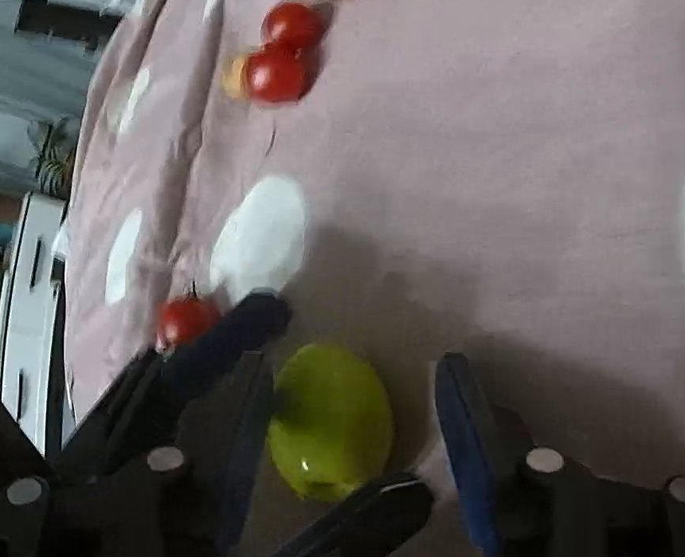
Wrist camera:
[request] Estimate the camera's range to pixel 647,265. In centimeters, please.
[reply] 9.1
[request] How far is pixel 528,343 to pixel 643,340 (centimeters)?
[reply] 2.9
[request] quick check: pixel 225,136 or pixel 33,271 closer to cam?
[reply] pixel 225,136
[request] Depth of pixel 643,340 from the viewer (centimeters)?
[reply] 8.9
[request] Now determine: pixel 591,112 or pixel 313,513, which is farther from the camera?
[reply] pixel 313,513
